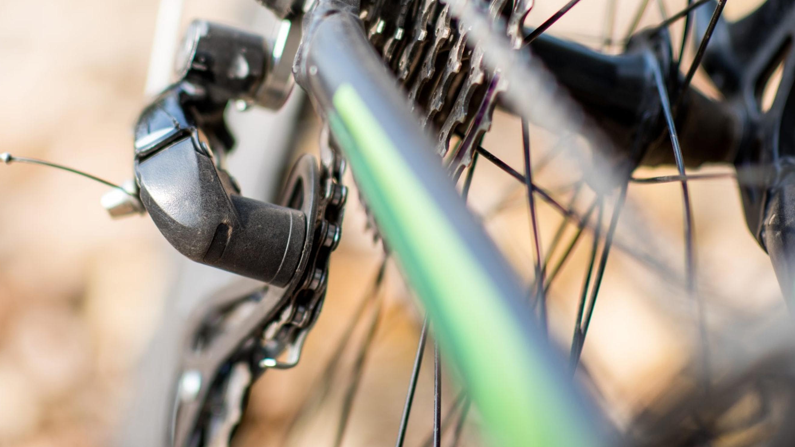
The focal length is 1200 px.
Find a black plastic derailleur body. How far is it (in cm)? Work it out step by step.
Position in the image: (197, 168)
Endpoints: (192, 26), (233, 271)
Apparent size = √((233 - 192)² + (271 - 26)²) = 248 px
Physical size ≈ 6.4 cm
Depth = focal length × physical size / apparent size = 1200 × 6.4 / 248 = 31.0 cm
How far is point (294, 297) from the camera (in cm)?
32.3
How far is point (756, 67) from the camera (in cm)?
36.4
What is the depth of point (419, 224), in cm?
22.7
